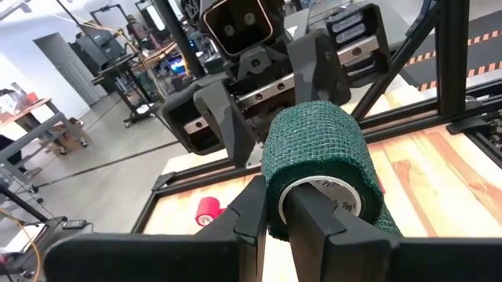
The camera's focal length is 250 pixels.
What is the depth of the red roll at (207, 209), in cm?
53.3
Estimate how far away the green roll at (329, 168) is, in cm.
9.8
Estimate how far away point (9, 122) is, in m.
3.466
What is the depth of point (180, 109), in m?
0.220
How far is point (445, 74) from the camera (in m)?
0.454
